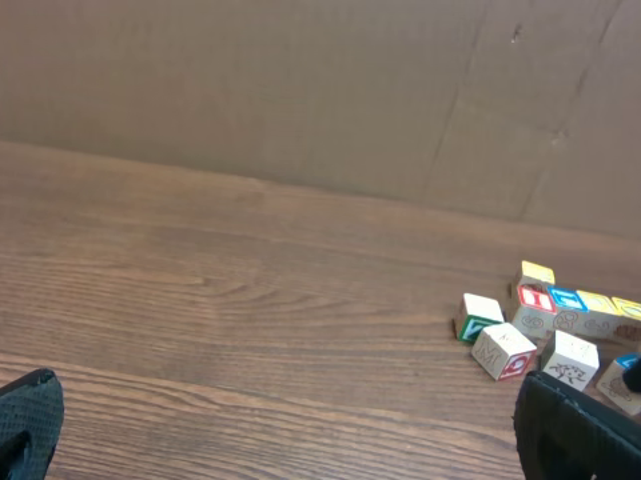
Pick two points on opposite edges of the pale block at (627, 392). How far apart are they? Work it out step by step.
True size: about 3.9 cm
Opposite edges: (613, 363), (637, 413)
Apparent size = sqrt((637 - 613)^2 + (413 - 363)^2) = 55 px
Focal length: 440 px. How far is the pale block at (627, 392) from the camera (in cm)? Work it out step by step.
Depth = focal length * true size / apparent size = 440 * 3.9 / 55 = 31.2 cm
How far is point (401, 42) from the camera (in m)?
0.520
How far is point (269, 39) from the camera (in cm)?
53.4
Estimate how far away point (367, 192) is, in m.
0.621
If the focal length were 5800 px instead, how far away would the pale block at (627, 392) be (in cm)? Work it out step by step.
Depth = focal length * true size / apparent size = 5800 * 3.9 / 55 = 411.3 cm
